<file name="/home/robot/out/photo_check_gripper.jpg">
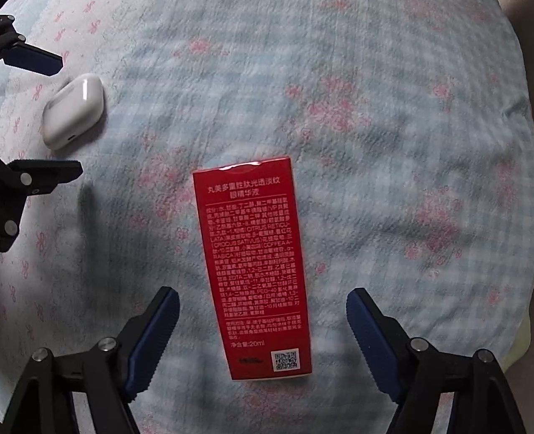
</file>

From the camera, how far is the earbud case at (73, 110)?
4.8 inches
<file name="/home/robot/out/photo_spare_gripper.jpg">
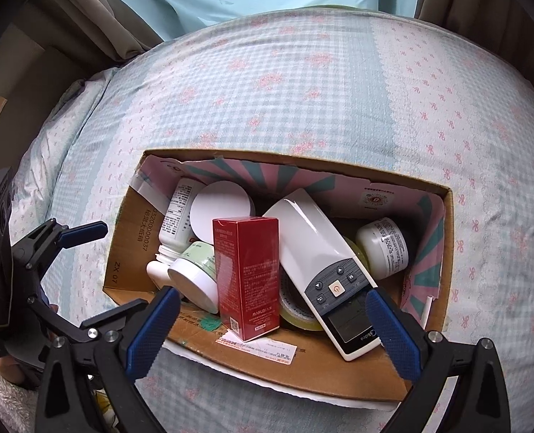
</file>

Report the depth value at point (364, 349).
5.5 inches
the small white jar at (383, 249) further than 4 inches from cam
yes
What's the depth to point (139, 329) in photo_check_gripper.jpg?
3.0 inches
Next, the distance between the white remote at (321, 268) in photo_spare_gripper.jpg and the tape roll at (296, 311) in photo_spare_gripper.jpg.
2.0 inches
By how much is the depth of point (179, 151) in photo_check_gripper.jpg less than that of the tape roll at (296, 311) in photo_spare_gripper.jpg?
1.9 inches
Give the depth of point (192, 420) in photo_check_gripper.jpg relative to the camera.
5.3 inches
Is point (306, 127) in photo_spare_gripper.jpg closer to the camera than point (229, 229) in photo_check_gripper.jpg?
no
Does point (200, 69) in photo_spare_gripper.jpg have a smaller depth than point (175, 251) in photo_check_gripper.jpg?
no
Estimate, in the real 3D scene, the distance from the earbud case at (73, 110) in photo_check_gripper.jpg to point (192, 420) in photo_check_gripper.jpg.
9.1 inches
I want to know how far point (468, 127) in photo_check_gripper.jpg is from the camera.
5.6 inches
